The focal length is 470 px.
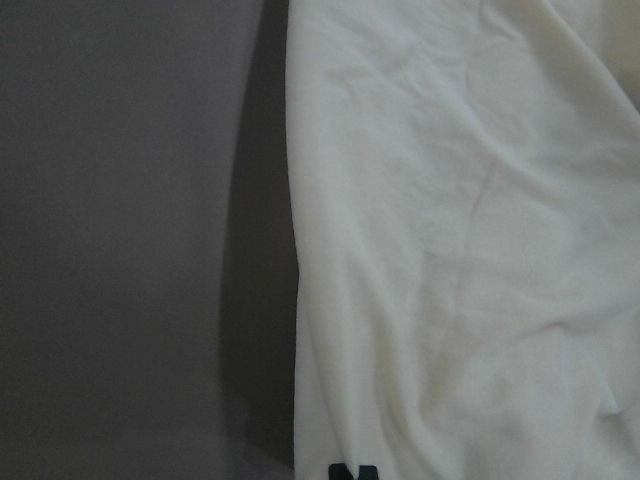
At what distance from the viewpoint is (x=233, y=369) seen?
6.84 inches

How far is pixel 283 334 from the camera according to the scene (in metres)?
0.180

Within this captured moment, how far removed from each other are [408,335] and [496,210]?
0.069 m

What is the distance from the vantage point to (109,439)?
16.0 centimetres

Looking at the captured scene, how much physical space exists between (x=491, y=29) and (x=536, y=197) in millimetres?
78

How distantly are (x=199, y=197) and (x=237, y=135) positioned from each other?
0.090 ft

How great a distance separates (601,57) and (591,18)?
0.019 m

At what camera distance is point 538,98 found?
214 millimetres

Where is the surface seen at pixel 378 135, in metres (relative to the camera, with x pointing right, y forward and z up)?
(0.023, 0.188, 0.043)

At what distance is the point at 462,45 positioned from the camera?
0.203 m

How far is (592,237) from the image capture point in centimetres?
21.7

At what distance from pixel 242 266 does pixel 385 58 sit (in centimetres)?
10.2

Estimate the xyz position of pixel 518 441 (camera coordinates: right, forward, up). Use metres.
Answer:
(0.081, 0.191, -0.082)

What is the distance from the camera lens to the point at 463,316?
191 mm

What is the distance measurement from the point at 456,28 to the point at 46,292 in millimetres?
192

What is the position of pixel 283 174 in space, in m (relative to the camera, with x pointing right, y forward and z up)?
(-0.014, 0.180, 0.026)

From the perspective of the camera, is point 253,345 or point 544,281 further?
point 544,281

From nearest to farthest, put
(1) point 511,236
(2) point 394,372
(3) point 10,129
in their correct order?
1. (3) point 10,129
2. (2) point 394,372
3. (1) point 511,236

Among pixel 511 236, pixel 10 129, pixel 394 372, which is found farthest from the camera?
pixel 511 236

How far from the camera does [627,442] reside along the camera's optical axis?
216 mm

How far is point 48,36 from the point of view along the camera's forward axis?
15.5 cm

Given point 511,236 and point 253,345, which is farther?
point 511,236

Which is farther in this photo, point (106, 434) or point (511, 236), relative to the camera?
point (511, 236)
